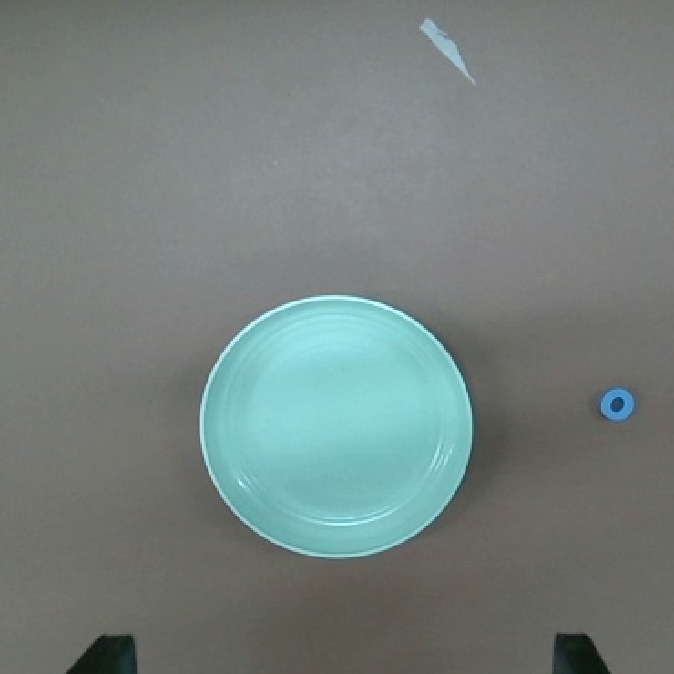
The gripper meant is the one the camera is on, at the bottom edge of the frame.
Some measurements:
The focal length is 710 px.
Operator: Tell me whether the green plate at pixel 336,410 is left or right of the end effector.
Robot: left
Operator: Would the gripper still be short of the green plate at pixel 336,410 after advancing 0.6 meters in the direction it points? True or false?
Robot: false
